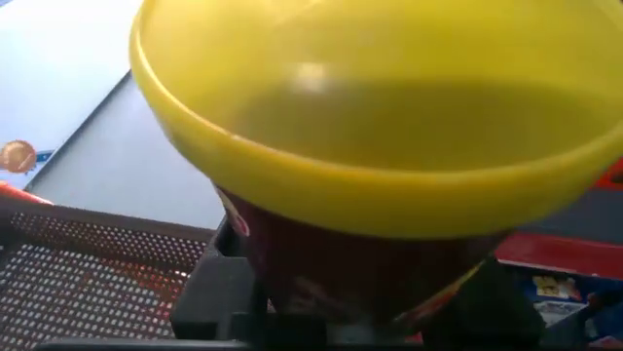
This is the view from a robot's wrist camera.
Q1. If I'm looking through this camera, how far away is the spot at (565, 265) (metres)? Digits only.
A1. 0.345

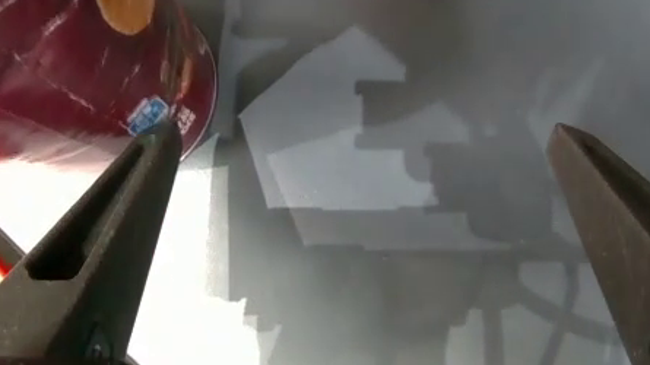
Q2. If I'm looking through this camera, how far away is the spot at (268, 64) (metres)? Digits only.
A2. 0.175

